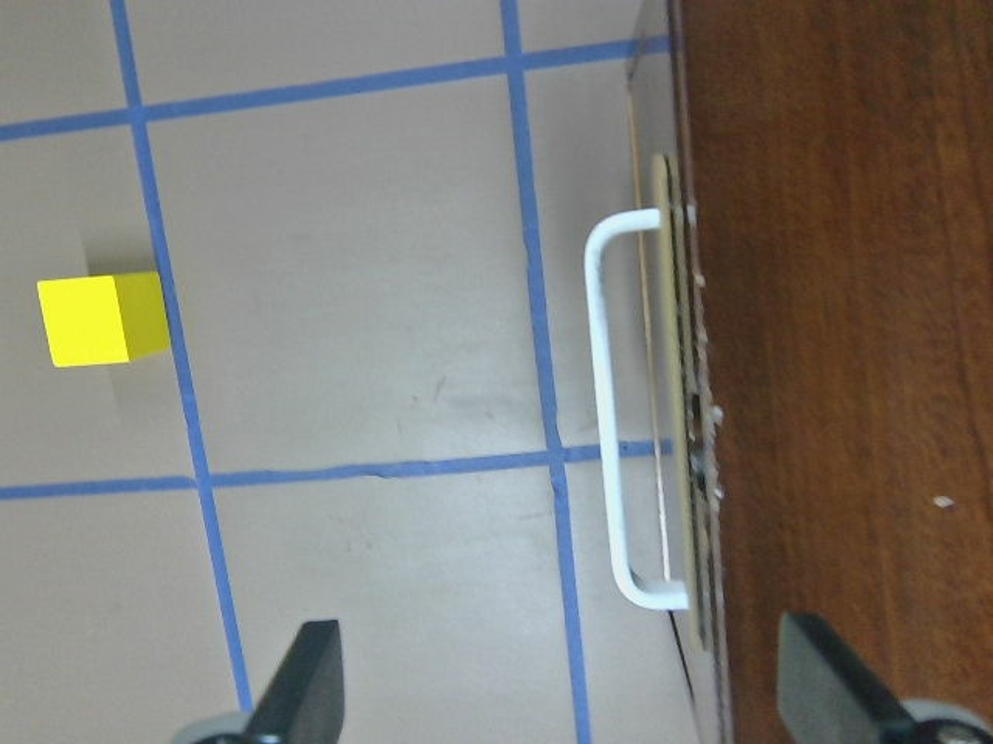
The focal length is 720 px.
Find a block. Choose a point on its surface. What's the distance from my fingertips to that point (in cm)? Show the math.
Where the fingertips would meet: pixel (556, 632), depth: about 16.0 cm
Block: pixel (101, 318), depth: about 42.7 cm
Ahead = object depth - fingertip depth = 42.7 - 16.0 = 26.7 cm
Right of the fingertips: about -25.0 cm
Down from the fingertips: about -9.1 cm
Distance = sqrt(ahead^2 + right^2 + down^2) = sqrt(26.7^2 + (-25.0)^2 + (-9.1)^2) = 37.7 cm
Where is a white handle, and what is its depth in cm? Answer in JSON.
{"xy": [649, 592], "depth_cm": 33.1}
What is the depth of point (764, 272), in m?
0.229
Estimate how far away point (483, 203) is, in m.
0.442
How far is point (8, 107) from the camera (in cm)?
45.9
